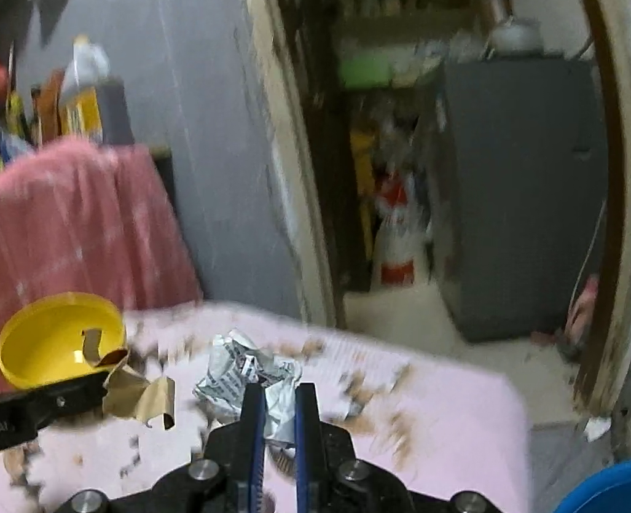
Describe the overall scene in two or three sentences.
A robot gripper holds a crumpled piece of printed paper above a surface covered with a pale pink patterned cloth. On the left are a yellow bowl and a pink checked cloth against a grey wall. A doorway behind opens onto another space with a large dark grey appliance or cabinet and cluttered shelves.
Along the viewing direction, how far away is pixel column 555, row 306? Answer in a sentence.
The camera is 101.9 cm from pixel column 555, row 306.
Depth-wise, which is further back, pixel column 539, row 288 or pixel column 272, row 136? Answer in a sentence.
That would be pixel column 539, row 288.
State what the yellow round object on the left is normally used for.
Holding food or other items
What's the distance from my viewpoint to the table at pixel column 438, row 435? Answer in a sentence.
The table at pixel column 438, row 435 sits about 24.1 cm away.
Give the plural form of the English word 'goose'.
Geese
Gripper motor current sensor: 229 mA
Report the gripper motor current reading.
229 mA
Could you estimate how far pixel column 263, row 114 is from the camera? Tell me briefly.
Roughly 64.8 cm.
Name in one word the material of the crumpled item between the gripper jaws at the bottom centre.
Paper
